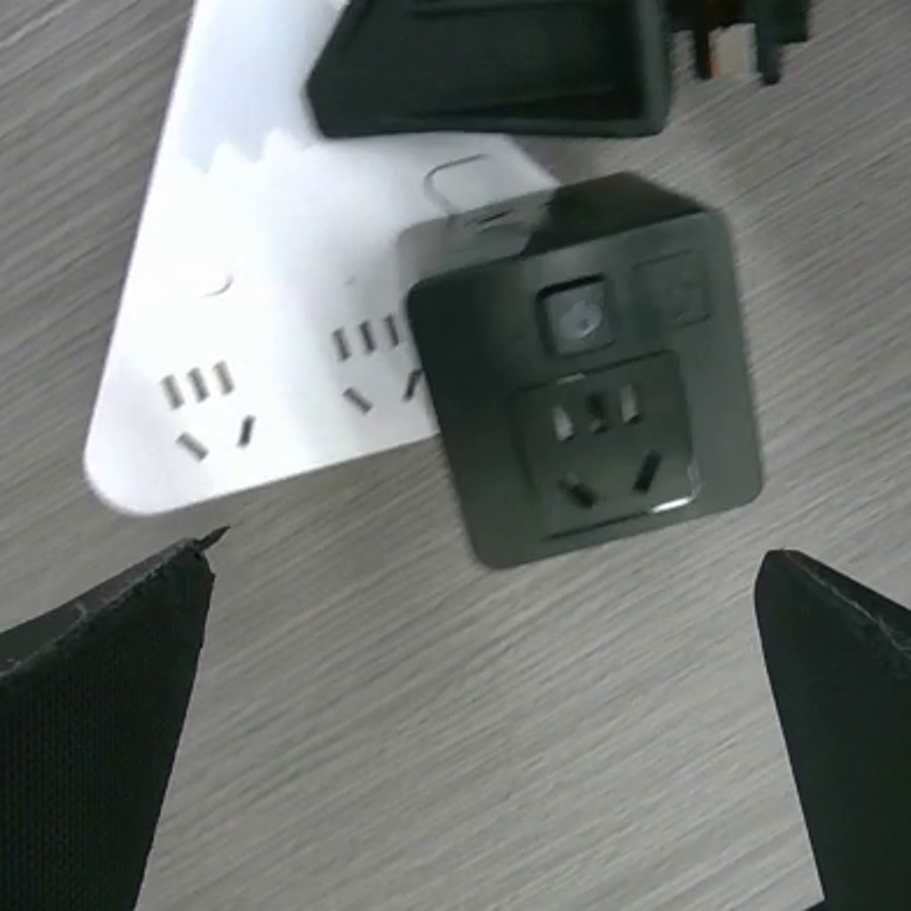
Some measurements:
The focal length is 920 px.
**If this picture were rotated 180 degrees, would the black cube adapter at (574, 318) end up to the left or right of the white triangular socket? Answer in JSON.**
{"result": "left"}

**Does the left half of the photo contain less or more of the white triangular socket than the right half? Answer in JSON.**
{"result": "more"}

